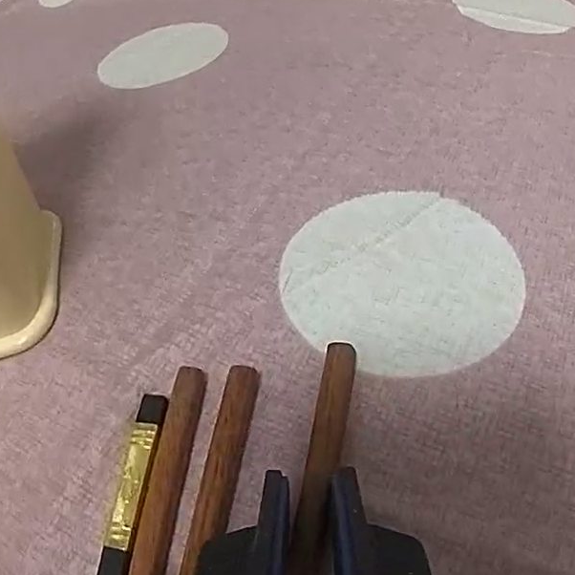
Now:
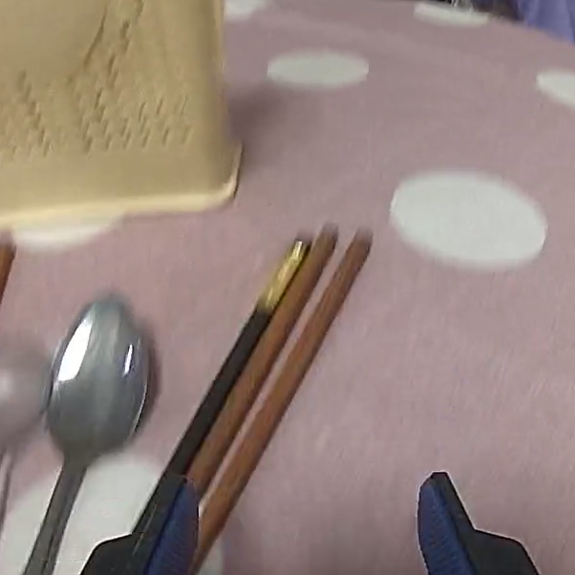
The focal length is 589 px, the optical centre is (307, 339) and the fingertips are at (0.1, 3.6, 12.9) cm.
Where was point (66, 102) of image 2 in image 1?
out of view
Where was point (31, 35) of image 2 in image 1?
out of view
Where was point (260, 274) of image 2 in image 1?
[102, 471]
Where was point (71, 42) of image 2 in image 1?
out of view
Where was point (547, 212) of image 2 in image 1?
[518, 227]
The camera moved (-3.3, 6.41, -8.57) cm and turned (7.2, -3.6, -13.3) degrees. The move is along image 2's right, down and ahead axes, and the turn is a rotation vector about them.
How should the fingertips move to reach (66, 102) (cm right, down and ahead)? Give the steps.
Same point in image 1: out of view, so can't triangulate
Estimated depth ≈ 21.6 cm
Right of the camera ≈ -10.0 cm
Down from the camera ≈ -9.9 cm
Offset = (right, down, depth) - fingertips = (-10.0, -9.9, 21.6) - (0.1, 3.6, 12.9) = (-10.1, -13.5, 8.7) cm
Between the fingers? no
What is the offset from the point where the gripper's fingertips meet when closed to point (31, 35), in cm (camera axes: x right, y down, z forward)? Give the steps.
Same point in image 1: out of view, so can't triangulate
Estimated depth ≈ 19.0 cm
Right of the camera ≈ -10.9 cm
Down from the camera ≈ -11.9 cm
Offset = (right, down, depth) - fingertips = (-10.9, -11.9, 19.0) - (0.1, 3.6, 12.9) = (-11.0, -15.5, 6.1) cm
Between the fingers? no
